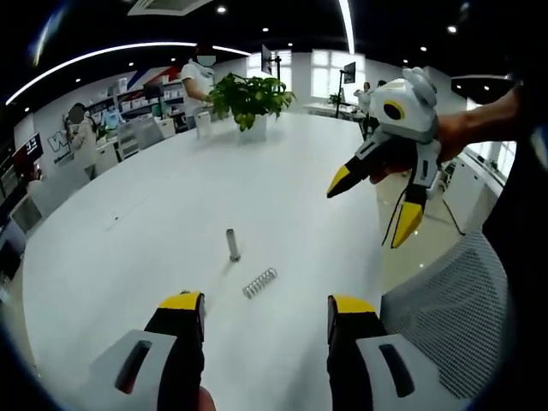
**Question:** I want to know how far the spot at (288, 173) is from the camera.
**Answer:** around 0.50 m

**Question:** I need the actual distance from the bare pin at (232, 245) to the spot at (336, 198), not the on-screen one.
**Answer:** around 0.27 m

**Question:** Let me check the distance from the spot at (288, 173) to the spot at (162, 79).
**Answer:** around 5.84 m

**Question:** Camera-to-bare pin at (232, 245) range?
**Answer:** around 0.25 m

